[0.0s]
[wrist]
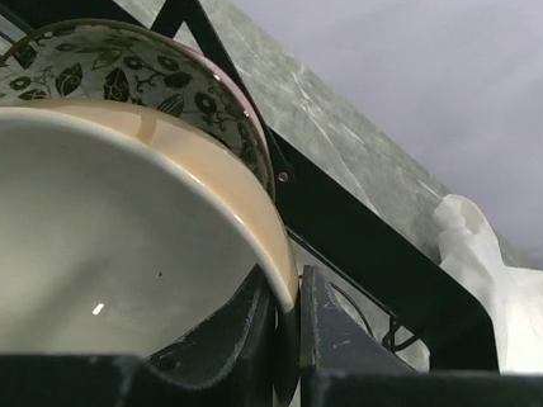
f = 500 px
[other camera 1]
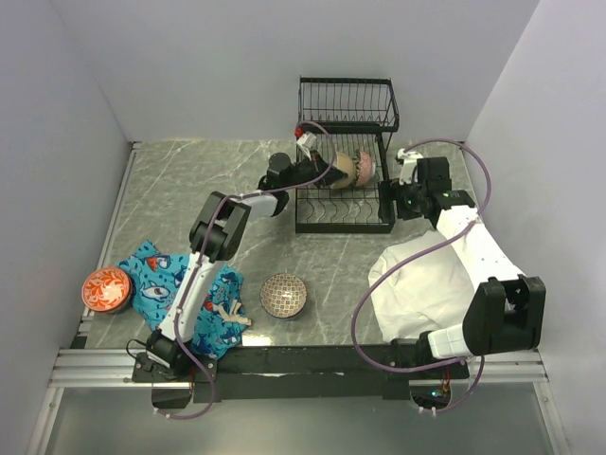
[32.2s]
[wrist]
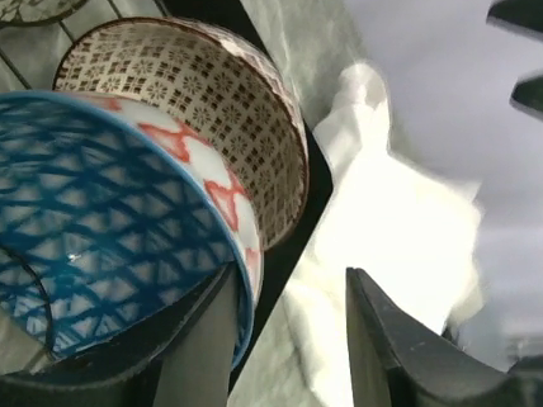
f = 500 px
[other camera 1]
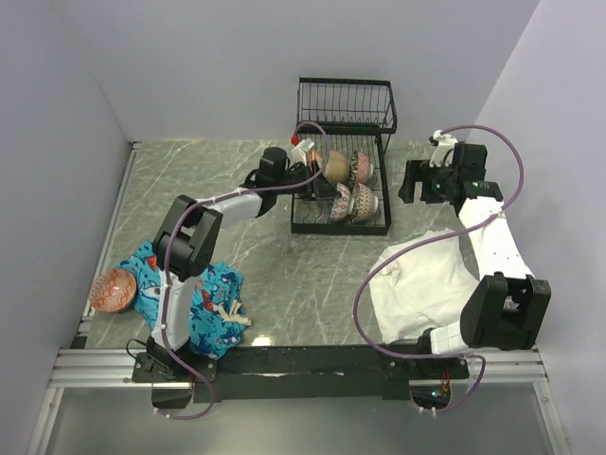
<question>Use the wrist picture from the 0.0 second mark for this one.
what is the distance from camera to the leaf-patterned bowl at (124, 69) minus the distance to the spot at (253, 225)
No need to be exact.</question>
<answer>~9 cm</answer>
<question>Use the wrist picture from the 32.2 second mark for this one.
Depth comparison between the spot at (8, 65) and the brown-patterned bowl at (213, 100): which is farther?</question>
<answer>the spot at (8, 65)</answer>
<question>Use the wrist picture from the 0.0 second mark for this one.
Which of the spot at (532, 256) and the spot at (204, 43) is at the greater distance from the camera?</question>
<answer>the spot at (532, 256)</answer>
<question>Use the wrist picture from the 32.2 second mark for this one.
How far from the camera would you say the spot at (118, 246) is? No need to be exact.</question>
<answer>~19 cm</answer>
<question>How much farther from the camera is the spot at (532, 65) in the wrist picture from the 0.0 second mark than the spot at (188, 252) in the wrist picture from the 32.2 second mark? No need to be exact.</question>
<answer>32 cm</answer>
